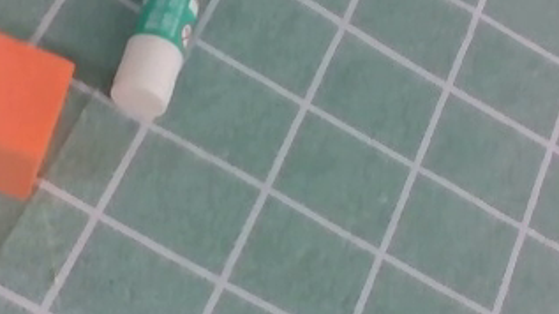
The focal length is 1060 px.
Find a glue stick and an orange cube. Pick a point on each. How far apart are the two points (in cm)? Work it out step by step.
Glue stick: at (143, 83), depth ≈ 36.3 cm
Orange cube: at (2, 89), depth ≈ 32.6 cm
Difference across the image ≈ 4.1 cm
Depth difference = 36.3 - 32.6 = 3.7 cm
Distance = sqrt(difference across the image^2 + depth difference^2) = sqrt(4.1^2 + 3.7^2) = 5.5 cm
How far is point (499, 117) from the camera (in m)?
0.431
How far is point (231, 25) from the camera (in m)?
0.406
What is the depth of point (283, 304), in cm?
37.1
